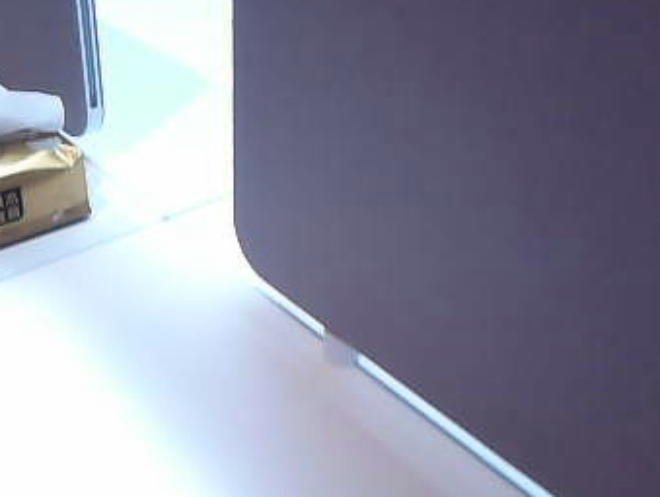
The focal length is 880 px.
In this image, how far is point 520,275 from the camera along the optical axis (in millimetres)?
405

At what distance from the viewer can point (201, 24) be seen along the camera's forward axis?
1.050 meters

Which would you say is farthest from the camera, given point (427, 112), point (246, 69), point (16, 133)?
point (16, 133)

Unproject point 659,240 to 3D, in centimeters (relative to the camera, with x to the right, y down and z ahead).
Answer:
(12.3, -0.3, 34.7)

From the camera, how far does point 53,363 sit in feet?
1.718

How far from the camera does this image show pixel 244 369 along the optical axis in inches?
21.03

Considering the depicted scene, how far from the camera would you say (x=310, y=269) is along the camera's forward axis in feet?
1.725

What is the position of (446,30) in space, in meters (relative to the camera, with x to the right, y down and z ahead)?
(0.049, -0.093, 0.388)

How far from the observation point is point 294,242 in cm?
52.8

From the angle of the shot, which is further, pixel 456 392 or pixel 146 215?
pixel 146 215

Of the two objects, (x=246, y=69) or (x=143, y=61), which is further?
(x=143, y=61)

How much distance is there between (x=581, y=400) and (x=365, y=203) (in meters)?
0.145

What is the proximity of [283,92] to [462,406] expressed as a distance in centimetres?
19.3

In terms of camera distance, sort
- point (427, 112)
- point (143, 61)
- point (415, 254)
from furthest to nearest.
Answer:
point (143, 61), point (415, 254), point (427, 112)

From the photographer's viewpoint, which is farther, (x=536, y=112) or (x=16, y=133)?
(x=16, y=133)

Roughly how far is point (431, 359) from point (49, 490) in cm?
21.0

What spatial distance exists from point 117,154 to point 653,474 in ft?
1.713

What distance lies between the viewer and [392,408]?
514mm

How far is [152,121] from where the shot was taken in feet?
2.683

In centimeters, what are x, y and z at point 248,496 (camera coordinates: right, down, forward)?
(-4.2, 12.7, 45.0)

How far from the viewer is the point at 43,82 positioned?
2.411ft

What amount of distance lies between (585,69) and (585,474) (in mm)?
187

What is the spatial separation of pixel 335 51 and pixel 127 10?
709mm
